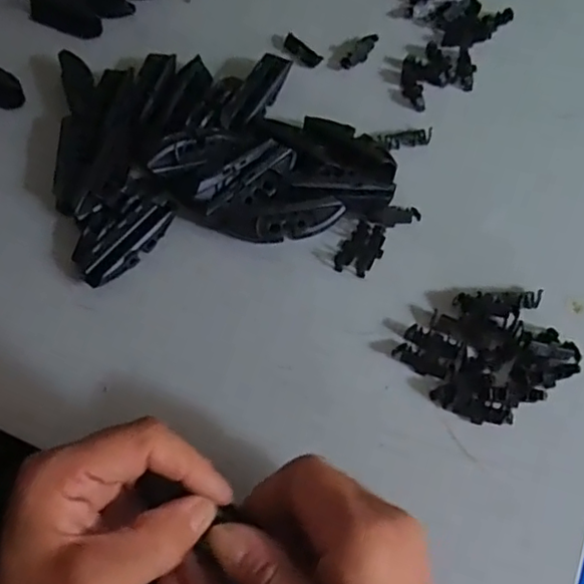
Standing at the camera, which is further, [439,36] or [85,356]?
[439,36]

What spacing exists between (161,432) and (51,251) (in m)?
0.21

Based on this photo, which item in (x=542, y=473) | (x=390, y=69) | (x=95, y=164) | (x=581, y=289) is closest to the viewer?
(x=542, y=473)

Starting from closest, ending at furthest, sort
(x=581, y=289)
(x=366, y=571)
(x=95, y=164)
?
(x=366, y=571), (x=581, y=289), (x=95, y=164)

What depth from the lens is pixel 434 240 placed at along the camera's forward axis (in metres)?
0.38

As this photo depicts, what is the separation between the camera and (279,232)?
382 millimetres

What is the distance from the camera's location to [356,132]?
1.348 feet

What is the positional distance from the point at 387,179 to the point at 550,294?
11.9 centimetres

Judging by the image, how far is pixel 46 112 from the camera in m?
0.45

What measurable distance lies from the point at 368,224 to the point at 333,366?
3.65 inches

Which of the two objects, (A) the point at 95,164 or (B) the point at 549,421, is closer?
(B) the point at 549,421

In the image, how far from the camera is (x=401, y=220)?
0.39m

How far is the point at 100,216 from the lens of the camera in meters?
0.39

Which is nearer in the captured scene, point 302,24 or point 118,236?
point 118,236

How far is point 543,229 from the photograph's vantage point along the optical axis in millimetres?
384

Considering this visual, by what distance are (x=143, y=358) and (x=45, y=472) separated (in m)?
0.13

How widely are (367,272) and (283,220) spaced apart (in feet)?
0.20

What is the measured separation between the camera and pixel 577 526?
308mm

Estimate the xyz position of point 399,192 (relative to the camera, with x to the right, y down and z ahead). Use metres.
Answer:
(0.069, -0.064, 0.396)

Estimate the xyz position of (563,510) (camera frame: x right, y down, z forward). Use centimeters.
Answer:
(13.6, 10.9, 31.1)

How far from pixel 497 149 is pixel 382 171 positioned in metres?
0.08

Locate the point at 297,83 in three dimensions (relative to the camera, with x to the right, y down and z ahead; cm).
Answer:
(0.4, -14.8, 44.2)

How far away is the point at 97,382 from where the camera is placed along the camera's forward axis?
359 mm
